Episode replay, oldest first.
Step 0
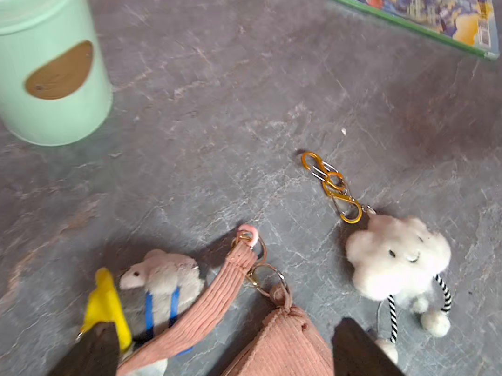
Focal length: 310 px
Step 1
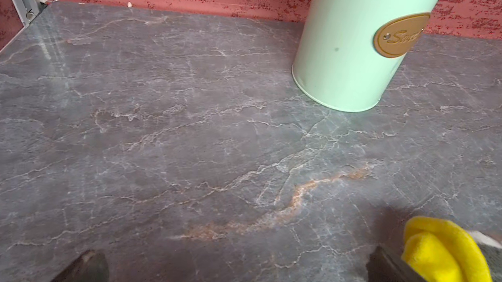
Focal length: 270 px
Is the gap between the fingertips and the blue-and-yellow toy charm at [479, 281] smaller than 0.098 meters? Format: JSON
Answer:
{"answer": false}
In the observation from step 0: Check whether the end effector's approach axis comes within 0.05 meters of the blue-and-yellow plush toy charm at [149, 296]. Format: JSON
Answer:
{"answer": false}
